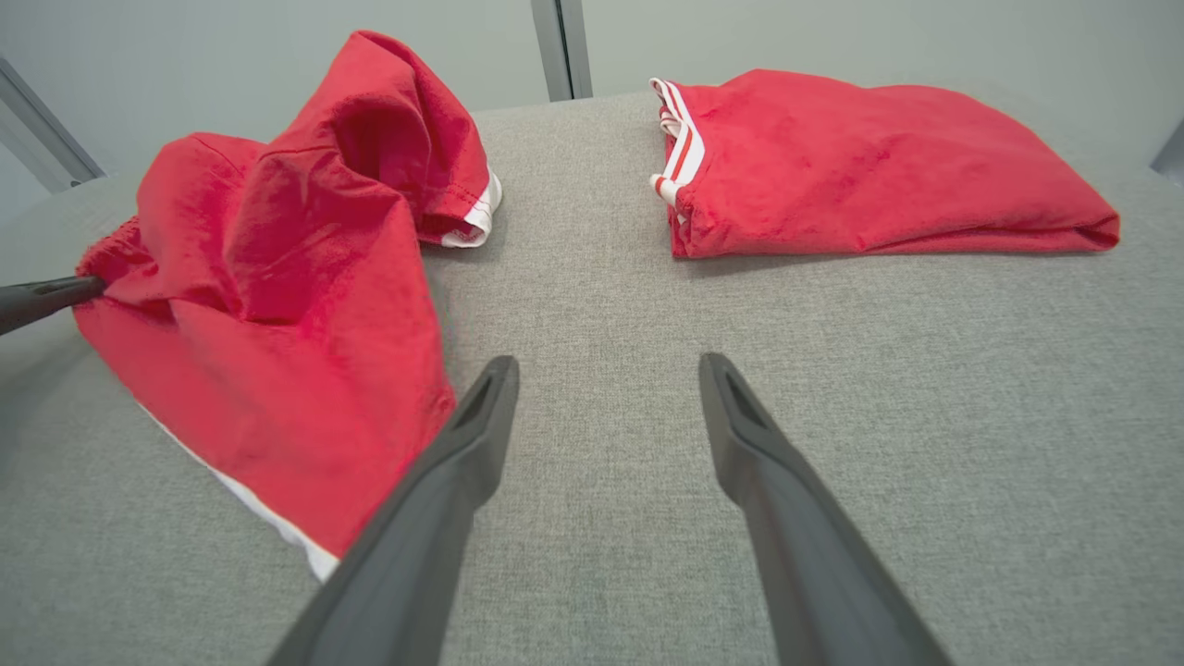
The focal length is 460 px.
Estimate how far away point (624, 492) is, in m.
0.170
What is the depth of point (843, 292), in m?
0.211
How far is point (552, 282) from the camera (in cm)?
23.7
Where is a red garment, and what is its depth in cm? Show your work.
Position in the image: (820, 165)
Edge pixels: (666, 164), (1059, 158)
Size in the image = sqrt((1059 - 666)^2 + (164 - 158)^2) = 393 px
Actual size ≈ 20.4 cm
Depth = focal length * actual size / size in the image = 460 * 20.4 / 393 = 23.9 cm
